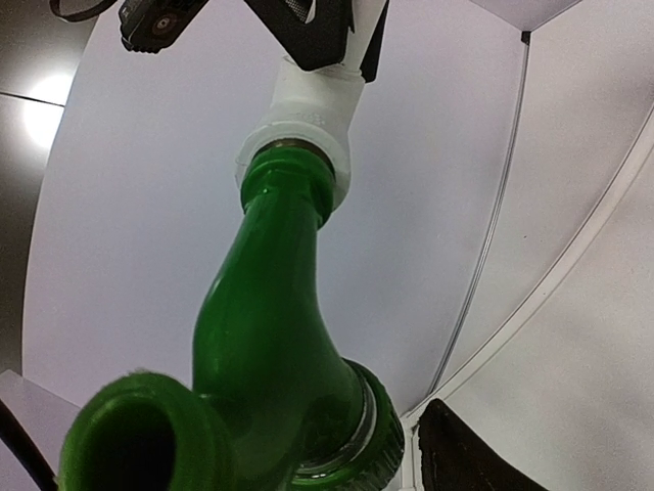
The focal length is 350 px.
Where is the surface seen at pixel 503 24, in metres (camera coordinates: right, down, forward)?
(0.427, -0.496, 0.620)

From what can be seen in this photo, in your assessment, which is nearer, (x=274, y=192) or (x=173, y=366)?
(x=274, y=192)

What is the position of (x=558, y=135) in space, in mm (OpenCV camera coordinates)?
(401, -173, 469)

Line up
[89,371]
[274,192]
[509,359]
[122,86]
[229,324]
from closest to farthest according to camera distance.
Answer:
[229,324] → [274,192] → [509,359] → [122,86] → [89,371]

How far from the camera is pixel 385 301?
2.155 feet

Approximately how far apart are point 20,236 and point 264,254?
1078 mm

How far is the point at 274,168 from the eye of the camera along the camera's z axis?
0.09 m

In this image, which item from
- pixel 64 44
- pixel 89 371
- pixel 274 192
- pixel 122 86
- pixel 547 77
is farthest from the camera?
pixel 64 44

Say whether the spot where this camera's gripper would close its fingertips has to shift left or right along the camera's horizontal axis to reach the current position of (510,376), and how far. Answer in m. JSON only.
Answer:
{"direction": "right", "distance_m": 0.289}

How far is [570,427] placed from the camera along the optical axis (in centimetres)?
29.7

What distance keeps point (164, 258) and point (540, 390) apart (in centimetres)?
65.7

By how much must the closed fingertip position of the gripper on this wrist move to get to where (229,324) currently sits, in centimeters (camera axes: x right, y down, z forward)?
(-1.4, -3.8, -4.1)

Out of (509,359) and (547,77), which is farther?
(547,77)

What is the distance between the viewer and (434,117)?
628 millimetres

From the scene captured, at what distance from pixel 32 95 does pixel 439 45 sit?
104.6 cm

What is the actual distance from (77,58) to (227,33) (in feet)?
1.58

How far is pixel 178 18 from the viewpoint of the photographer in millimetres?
154

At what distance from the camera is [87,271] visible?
0.60 meters

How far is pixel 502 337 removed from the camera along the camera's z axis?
1.581 feet

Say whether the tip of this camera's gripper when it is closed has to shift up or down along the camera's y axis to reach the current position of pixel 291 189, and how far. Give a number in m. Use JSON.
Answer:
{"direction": "up", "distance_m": 0.064}

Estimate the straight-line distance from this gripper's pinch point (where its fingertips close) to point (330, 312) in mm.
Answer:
562

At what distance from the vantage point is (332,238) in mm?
634

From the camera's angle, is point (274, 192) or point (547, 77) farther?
point (547, 77)

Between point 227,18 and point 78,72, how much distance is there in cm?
33.6

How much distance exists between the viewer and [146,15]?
0.447ft

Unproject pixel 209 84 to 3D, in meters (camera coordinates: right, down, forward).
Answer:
(-0.201, -0.286, 0.581)

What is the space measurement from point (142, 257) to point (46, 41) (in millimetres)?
740
